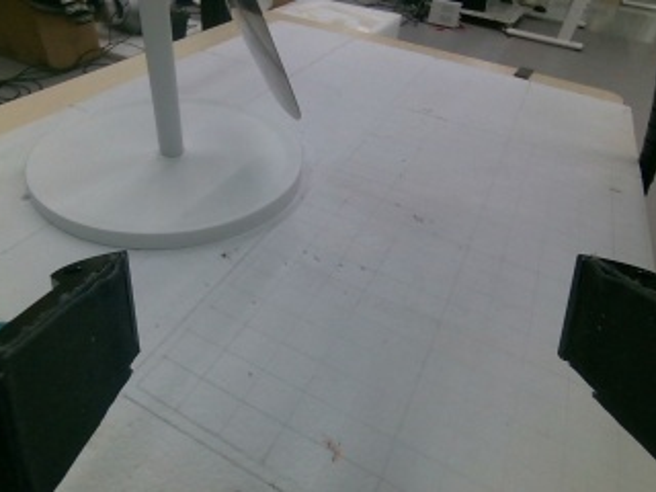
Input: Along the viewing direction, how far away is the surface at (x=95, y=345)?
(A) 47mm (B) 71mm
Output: (B)
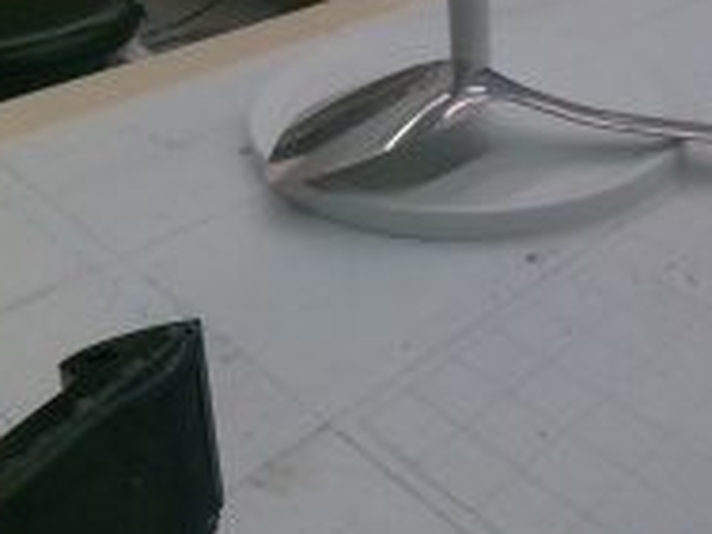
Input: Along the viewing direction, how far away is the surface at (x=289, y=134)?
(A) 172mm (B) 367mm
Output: (B)
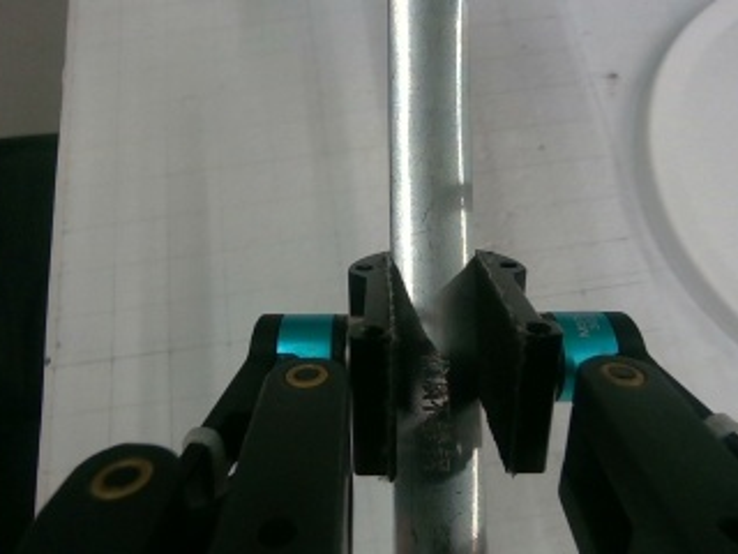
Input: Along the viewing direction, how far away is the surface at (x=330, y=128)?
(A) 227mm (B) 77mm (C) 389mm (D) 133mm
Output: (A)
